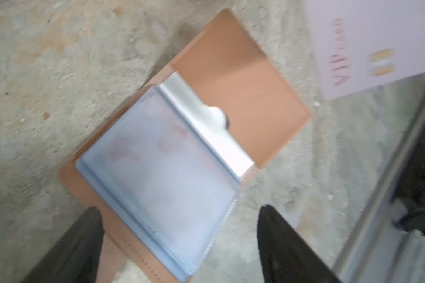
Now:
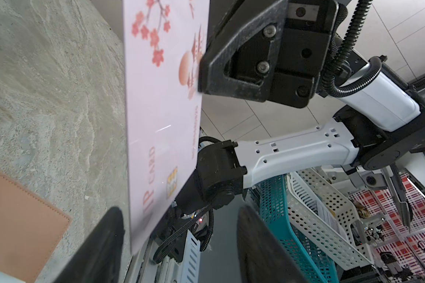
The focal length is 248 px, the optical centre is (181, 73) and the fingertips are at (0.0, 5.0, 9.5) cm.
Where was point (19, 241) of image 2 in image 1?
[251, 114]
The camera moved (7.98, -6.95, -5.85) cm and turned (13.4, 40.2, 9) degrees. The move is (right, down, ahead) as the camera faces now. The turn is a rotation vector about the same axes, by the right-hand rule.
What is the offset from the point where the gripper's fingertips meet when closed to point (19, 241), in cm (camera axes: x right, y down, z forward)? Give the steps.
Same point in image 1: (251, 114)
Lens distortion: small
Corrected for the turn = (251, 114) rotated by (-13.4, -40.2, -9) degrees = (79, 185)
Parallax in x = 79 - 19 = 60 px
Pixels from centre = 79 - 181 = -102 px
Depth = (focal length * move right - pixels from centre * move ahead) / parallax = (248 * 7.98 - (-102) * (-5.85)) / 60 = (1979.04 - 596.7) / 60 = 1382.34 / 60 = 23.0 cm
Right of the camera ≈ -15.0 cm
Down from the camera ≈ 14.6 cm
From the fingertips = (right, down, depth) - fingertips = (-15.0, 14.6, 23.0) - (0.0, 5.0, 9.5) = (-15.0, 9.6, 13.5) cm
If I closed now, would that point be between the fingertips? no
